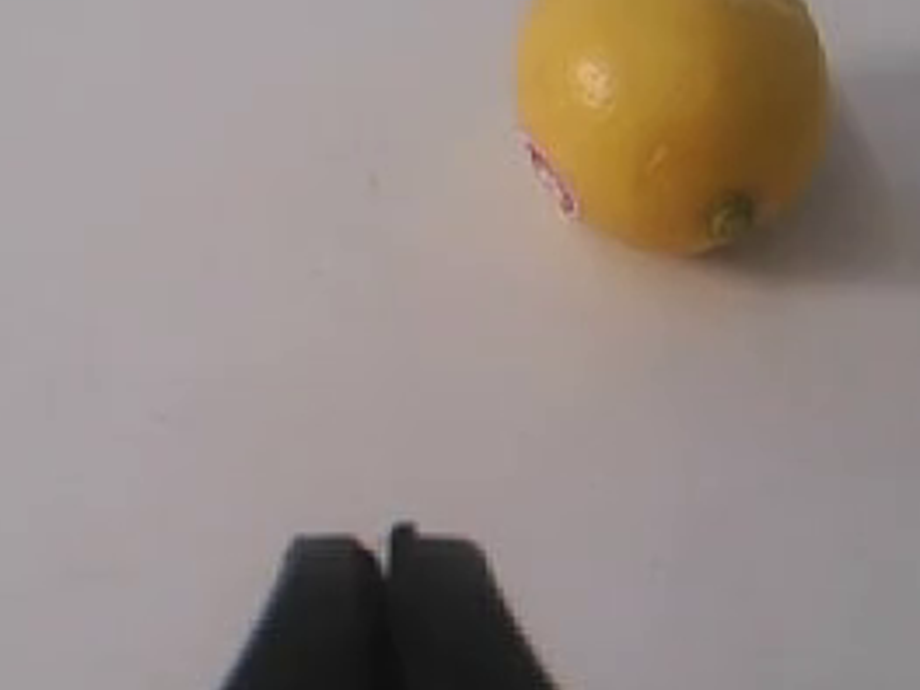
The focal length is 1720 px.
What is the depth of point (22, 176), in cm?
35.3
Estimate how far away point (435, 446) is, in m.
0.290
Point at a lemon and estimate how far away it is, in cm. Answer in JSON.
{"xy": [676, 89], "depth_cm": 28.7}
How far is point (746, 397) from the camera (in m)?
0.293
